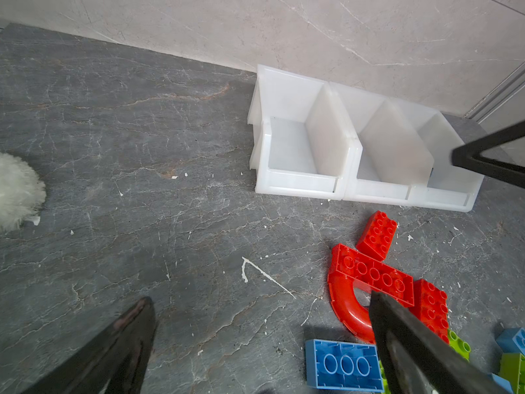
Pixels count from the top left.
What's the sideways correction so the jaws line up with the blue lego located at (x=342, y=364)?
=> 0.071 m to the right.
What's the sideways correction so the jaws line up with the lime green brick located at (x=517, y=370)?
=> 0.273 m to the right.
How far in the gripper's pointing direction does the lime green brick located at (x=517, y=370) lie beyond the fingertips?
=> 0.065 m.
Moving forward 0.02 m along where it's aimed, does the hand stay short of the blue lego located at (x=342, y=364)? Reply YES or NO.
=> YES.
